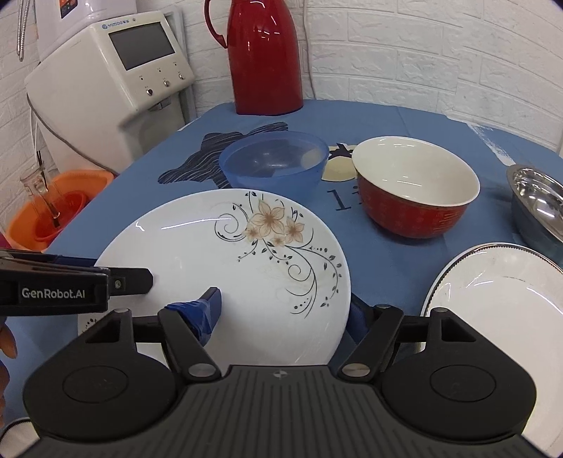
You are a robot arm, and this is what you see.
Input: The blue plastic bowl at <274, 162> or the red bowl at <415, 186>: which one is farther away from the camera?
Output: the blue plastic bowl
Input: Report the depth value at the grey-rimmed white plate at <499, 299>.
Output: 5.3 inches
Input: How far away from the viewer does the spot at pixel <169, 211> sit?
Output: 7.2 inches
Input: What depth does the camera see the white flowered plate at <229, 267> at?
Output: 6.8 inches
